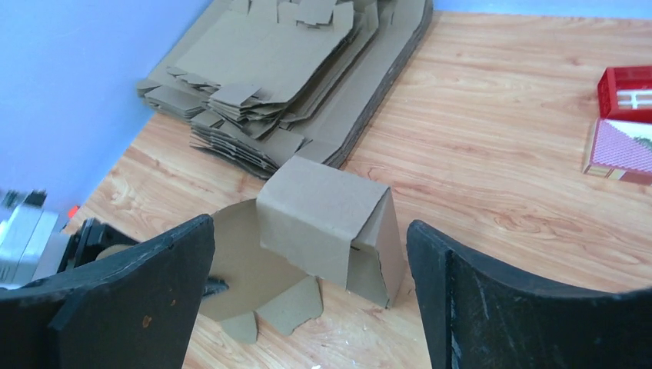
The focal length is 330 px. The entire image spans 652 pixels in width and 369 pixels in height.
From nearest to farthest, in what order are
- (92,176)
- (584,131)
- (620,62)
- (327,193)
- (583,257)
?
(327,193) → (583,257) → (584,131) → (620,62) → (92,176)

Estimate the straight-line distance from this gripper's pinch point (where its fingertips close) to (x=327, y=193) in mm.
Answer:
100

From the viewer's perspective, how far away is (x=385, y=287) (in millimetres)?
311

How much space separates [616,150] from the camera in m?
0.353

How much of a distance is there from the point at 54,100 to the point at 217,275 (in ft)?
1.825

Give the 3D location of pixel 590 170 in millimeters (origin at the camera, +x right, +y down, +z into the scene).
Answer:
(298, -14, 364)

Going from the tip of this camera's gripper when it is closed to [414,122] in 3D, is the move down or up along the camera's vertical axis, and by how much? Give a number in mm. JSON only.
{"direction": "up", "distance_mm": 105}

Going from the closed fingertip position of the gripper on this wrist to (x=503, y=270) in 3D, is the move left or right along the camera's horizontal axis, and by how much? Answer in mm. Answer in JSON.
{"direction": "right", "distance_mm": 53}

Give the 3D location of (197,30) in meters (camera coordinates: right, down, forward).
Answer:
(-0.286, -0.349, 0.750)

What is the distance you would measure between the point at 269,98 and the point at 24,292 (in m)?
0.457

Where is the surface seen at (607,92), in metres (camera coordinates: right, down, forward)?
(0.332, -0.105, 0.380)

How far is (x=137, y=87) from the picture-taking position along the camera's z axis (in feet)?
2.319

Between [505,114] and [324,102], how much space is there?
10.22 inches

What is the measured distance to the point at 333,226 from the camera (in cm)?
22.8

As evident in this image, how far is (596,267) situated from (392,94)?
33.5 centimetres

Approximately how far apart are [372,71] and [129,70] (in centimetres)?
53.4

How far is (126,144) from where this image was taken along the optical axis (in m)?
0.745

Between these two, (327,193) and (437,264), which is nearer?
(437,264)

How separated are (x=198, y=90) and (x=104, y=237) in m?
0.400

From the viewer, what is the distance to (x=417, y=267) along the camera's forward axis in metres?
0.129

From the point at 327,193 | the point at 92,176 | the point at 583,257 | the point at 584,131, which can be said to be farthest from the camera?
the point at 92,176

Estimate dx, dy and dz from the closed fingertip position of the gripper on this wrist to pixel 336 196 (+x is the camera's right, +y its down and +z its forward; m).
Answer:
(0.016, -0.008, 0.096)

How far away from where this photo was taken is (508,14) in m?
0.518

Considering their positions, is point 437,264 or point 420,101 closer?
point 437,264

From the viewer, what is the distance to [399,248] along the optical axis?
1.034 feet

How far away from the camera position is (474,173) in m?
0.414

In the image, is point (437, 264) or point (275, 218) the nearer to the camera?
point (437, 264)
